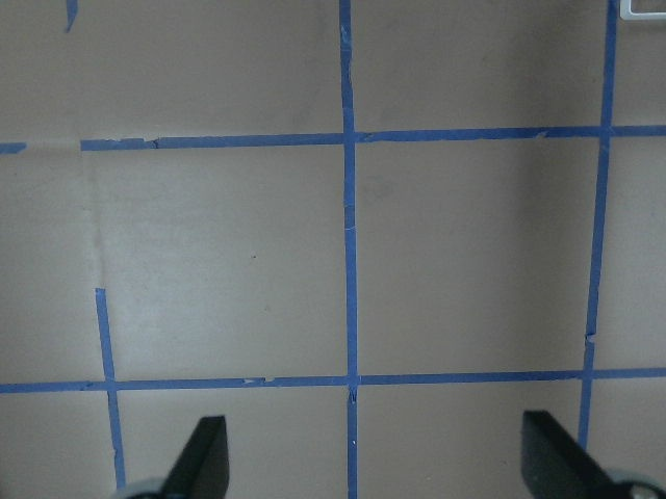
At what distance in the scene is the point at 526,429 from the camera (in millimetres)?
142

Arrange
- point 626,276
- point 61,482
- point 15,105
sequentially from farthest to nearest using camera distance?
point 61,482 > point 626,276 > point 15,105

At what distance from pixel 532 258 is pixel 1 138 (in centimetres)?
51.5

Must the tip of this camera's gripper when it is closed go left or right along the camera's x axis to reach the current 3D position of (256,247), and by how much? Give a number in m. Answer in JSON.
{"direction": "left", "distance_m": 0.091}

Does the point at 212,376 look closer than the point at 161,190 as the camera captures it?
No

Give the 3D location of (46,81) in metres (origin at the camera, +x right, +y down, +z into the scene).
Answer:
(-0.267, -0.151, 0.437)

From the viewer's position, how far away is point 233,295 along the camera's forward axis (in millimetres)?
474

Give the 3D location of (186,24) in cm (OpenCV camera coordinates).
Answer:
(-13.6, -19.9, 42.9)

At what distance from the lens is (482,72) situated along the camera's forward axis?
436 millimetres

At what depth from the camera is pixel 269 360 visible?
0.486 m

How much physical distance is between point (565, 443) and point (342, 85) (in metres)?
0.376

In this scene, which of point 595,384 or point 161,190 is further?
point 595,384

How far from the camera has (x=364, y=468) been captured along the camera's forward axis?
0.507m

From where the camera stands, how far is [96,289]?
0.472 meters

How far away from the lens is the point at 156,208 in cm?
45.8

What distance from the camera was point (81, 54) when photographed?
0.433 m

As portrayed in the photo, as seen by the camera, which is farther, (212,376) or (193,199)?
(212,376)

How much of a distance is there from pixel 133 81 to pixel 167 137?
57 millimetres

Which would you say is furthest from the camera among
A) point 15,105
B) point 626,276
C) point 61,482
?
point 61,482

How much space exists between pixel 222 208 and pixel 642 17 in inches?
16.53

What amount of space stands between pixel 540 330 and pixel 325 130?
0.948 ft

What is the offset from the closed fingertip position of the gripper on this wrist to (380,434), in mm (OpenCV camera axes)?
(32, 135, 340)

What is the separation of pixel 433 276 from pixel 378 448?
193mm

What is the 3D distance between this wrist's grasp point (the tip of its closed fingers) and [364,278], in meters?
0.313

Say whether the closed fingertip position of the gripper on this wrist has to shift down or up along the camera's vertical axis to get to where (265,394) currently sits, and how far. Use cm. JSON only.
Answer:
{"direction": "down", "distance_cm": 9.2}

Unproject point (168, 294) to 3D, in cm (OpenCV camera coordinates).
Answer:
(-16.8, 4.8, 47.3)

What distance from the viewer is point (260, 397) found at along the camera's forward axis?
49.3 cm
